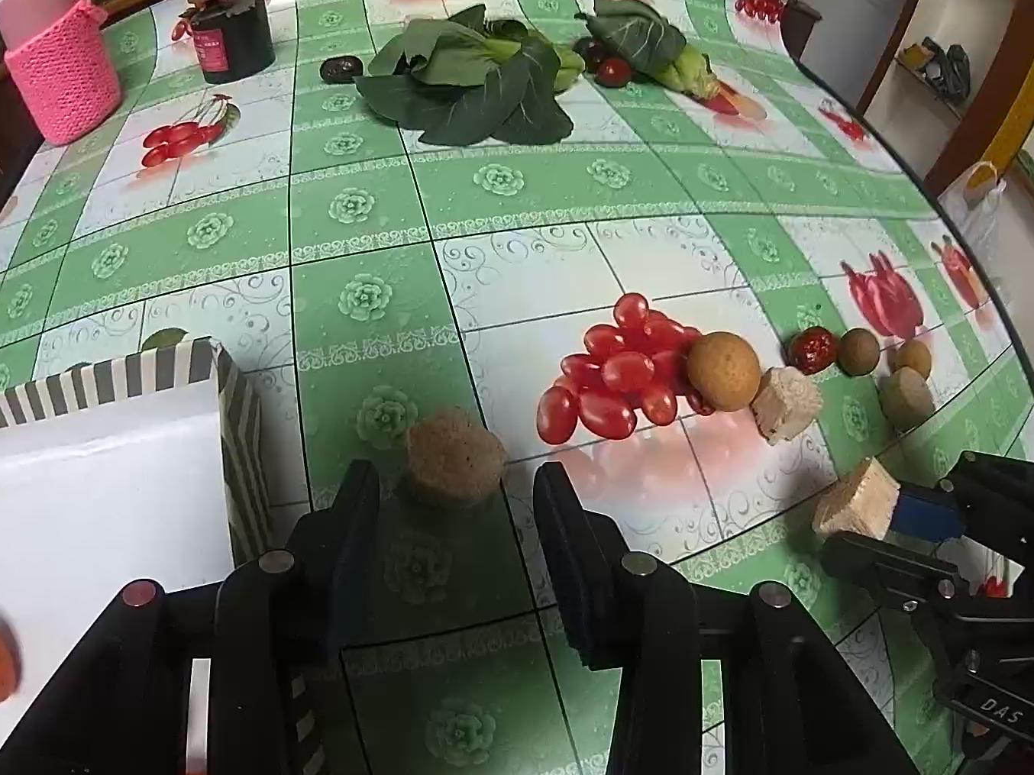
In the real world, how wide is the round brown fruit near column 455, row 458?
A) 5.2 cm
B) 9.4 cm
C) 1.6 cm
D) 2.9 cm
D

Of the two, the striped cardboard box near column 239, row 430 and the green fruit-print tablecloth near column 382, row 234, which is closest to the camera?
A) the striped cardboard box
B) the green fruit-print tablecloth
A

